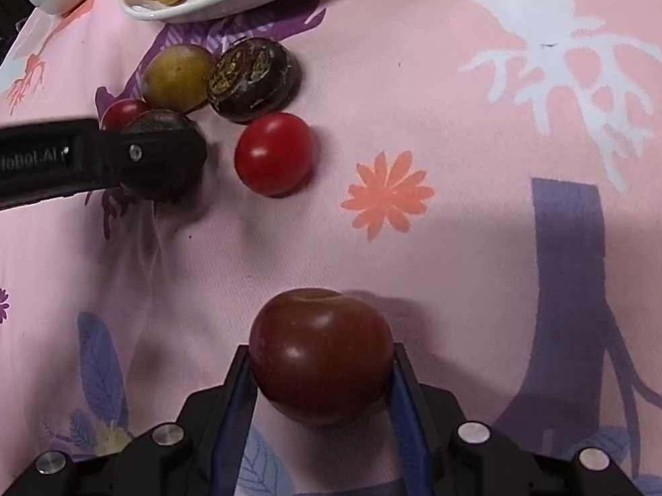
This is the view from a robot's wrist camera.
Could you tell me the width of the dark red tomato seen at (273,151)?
about 1.1 inches
